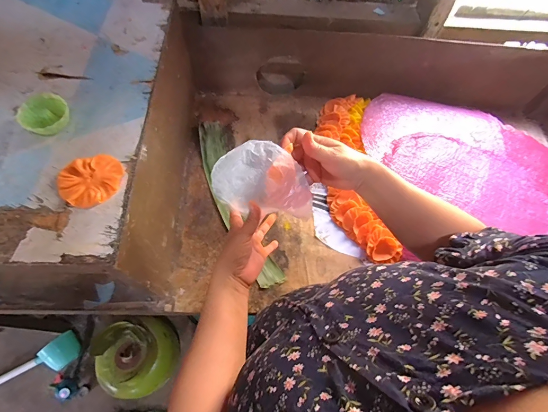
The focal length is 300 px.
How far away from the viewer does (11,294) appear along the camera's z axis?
0.55 meters

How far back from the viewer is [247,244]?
397 millimetres

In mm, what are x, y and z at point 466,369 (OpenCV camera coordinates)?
(124, 106, 195)

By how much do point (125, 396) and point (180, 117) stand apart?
0.96 m

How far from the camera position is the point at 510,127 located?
0.74 metres

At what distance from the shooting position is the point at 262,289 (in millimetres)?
580

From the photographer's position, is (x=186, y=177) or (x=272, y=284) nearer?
(x=272, y=284)

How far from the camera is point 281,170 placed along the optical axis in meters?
0.40

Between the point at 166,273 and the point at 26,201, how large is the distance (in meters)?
0.26

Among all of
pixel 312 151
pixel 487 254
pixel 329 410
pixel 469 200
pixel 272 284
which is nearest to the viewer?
pixel 329 410

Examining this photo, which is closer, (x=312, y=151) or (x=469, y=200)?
(x=312, y=151)

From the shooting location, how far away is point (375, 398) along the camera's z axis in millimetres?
206

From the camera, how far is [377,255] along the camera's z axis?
0.62 meters

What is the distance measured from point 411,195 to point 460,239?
3.18 inches

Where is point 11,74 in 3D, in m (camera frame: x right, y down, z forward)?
(-0.409, -0.204, 0.469)

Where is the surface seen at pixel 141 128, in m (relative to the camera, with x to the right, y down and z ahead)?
(-0.194, -0.113, 0.440)

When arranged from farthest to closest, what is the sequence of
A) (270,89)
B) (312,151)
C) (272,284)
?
1. (270,89)
2. (272,284)
3. (312,151)

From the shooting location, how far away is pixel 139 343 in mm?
982

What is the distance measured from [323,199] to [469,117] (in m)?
0.43

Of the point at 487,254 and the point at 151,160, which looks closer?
the point at 487,254

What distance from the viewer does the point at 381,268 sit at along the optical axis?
1.071 feet

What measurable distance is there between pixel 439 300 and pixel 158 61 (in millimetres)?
517

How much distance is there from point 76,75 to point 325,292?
0.49 m
